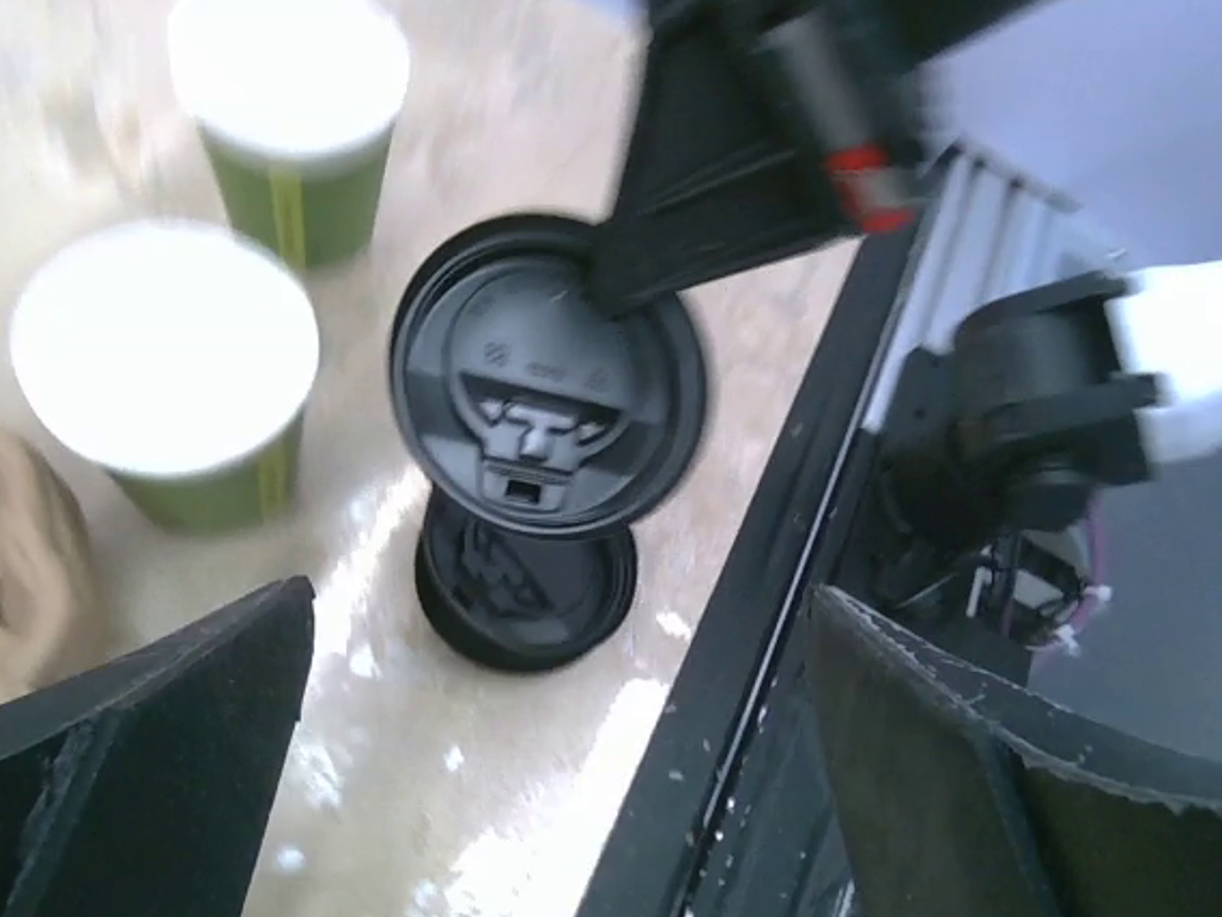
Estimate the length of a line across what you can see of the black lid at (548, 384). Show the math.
True size ~ 9.3 cm
Edge pixels: (417, 276), (675, 488)
Apparent size = sqrt((675 - 417)**2 + (488 - 276)**2) = 334 px
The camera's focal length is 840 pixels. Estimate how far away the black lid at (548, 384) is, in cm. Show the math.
Depth = focal length * true size / apparent size = 840 * 9.3 / 334 = 23.4 cm
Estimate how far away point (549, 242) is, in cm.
24.2
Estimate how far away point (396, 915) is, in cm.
31.2
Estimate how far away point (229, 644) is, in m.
0.114
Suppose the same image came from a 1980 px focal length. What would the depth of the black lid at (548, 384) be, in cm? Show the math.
Depth = focal length * true size / apparent size = 1980 * 9.3 / 334 = 55.1 cm
